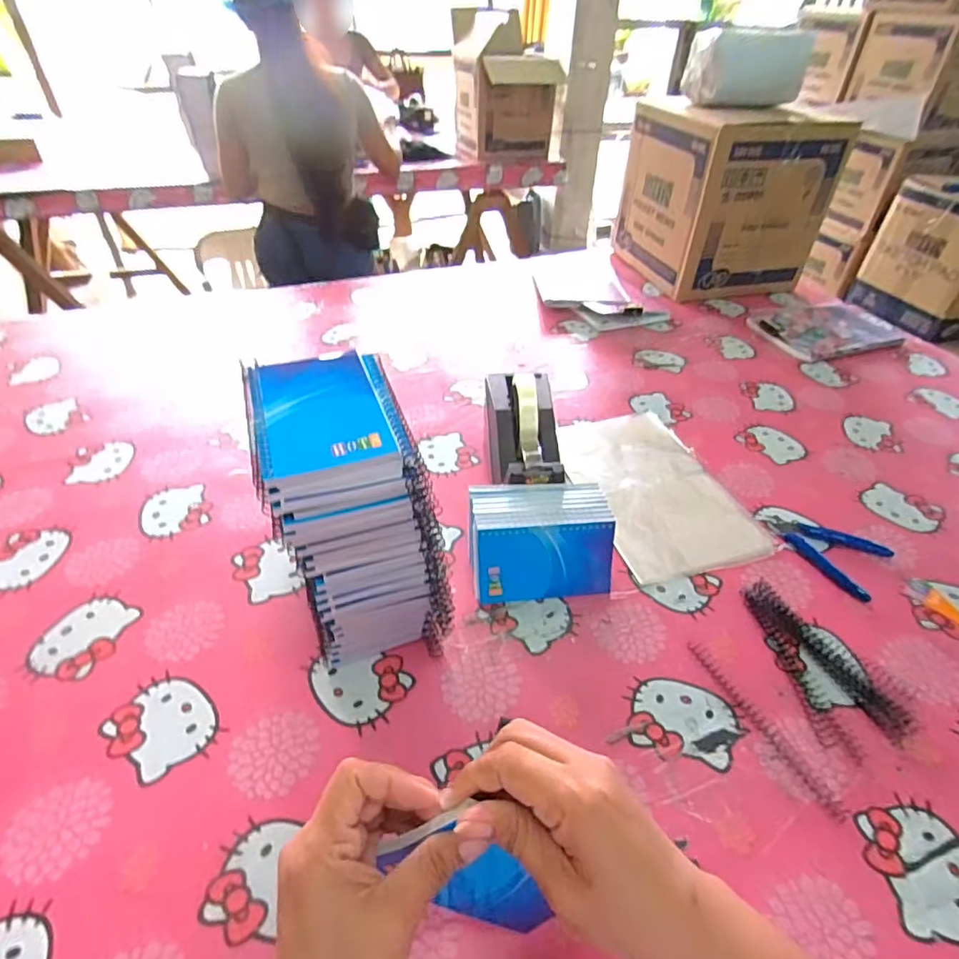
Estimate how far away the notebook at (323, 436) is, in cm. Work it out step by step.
Edges: (250, 437), (385, 410)
Actual span ≈ 9.4 cm
Span in pixels = √((385 - 250)² + (437 - 410)²) = 138 px
Focal length ≈ 540 px
Depth = focal length × actual span / span in pixels = 540 × 9.4 / 138 = 36.8 cm
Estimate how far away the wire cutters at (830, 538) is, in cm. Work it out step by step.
Edges: (762, 522), (893, 557)
Actual span ≈ 14.6 cm
Span in pixels = √((893 - 762)² + (557 - 522)²) = 136 px
Depth = focal length × actual span / span in pixels = 540 × 14.6 / 136 = 58.0 cm
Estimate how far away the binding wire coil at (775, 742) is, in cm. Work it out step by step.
Edges: (687, 646), (842, 816)
Actual span ≈ 19.0 cm
Span in pixels = √((842 - 687)² + (816 - 646)²) = 230 px
Depth = focal length × actual span / span in pixels = 540 × 19.0 / 230 = 44.6 cm
